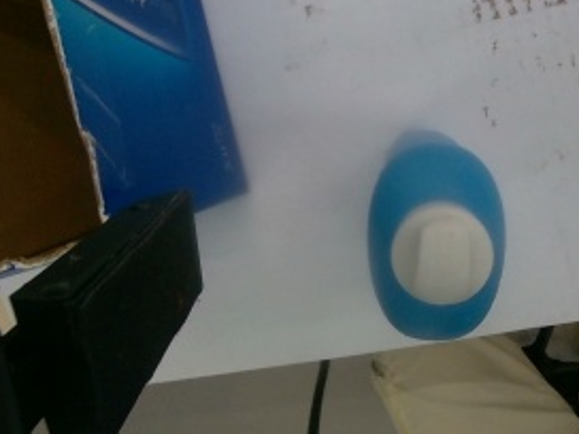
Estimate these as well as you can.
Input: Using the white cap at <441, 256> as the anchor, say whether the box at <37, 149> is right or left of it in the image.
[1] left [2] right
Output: [1]
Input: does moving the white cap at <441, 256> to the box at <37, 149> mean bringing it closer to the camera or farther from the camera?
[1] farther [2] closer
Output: [1]
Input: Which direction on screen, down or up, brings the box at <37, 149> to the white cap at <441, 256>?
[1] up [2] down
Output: [2]
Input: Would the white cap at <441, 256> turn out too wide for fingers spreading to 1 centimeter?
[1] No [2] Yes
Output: [2]
